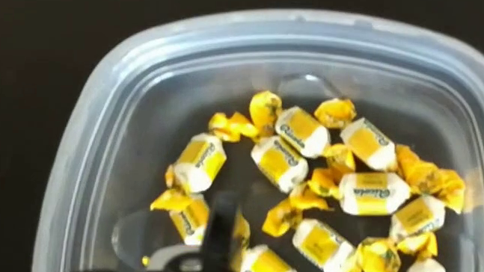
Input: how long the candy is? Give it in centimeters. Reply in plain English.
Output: I'd put the candy at 3.0 cm.
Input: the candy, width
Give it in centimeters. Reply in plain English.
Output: Around 1.8 cm across.
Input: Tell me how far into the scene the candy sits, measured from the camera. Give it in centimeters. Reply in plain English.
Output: The camera is 22.0 cm from the candy.
